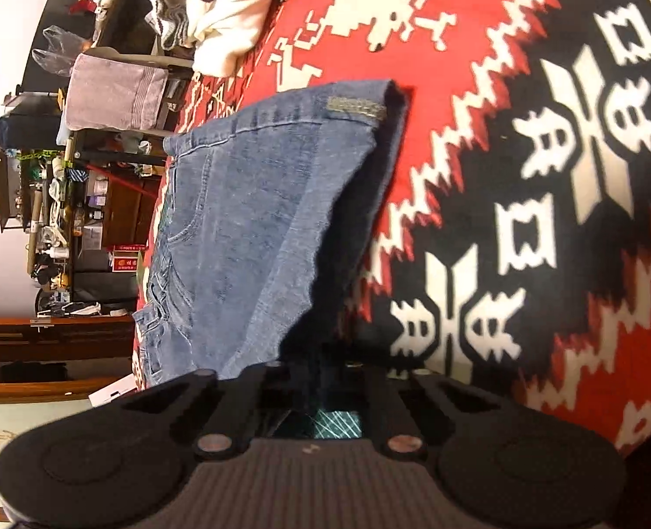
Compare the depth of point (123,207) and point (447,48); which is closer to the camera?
Point (447,48)

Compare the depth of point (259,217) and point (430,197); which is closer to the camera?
Point (430,197)

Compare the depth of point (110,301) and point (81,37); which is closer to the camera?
Point (81,37)

